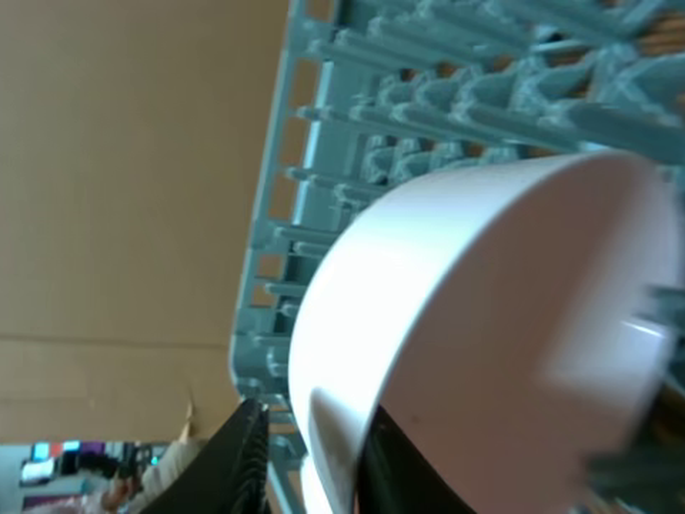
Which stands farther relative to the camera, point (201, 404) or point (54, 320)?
point (201, 404)

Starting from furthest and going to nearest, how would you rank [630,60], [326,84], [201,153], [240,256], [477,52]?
1. [240,256]
2. [201,153]
3. [326,84]
4. [477,52]
5. [630,60]

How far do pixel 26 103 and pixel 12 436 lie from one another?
0.387 meters

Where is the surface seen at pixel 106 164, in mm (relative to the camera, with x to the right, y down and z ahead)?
(-254, -99, 480)

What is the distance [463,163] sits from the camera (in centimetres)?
31.8

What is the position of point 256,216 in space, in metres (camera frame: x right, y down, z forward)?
(-0.087, -0.041, 0.460)

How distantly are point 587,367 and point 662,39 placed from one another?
0.513 feet

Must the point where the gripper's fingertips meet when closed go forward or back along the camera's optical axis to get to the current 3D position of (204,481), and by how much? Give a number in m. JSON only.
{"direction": "back", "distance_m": 0.035}

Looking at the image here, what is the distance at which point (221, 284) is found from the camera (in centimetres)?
57.5

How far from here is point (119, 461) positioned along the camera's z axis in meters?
1.704

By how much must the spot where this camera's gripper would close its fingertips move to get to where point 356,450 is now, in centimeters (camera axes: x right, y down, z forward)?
(1.0, -0.1, -1.6)

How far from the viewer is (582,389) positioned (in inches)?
6.31

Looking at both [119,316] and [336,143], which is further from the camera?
[119,316]

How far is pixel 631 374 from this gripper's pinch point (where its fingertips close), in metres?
0.118

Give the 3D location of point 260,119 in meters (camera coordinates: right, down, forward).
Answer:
(-0.095, -0.158, 0.528)

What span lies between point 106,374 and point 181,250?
0.598 ft

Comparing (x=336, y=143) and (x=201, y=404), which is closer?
(x=336, y=143)

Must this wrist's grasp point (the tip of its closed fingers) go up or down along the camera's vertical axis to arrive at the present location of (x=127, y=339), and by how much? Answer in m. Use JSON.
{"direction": "down", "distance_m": 0.066}

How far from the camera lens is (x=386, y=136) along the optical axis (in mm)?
412

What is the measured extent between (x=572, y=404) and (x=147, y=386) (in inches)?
21.31

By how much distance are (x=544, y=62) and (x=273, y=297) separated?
335 millimetres

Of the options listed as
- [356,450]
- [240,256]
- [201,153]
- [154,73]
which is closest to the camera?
[356,450]

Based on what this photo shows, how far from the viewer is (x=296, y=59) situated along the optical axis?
426 mm

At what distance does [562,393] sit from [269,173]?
0.348 meters

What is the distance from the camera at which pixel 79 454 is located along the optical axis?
5.561ft

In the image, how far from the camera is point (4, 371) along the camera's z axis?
50.0 cm

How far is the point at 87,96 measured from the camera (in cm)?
45.4
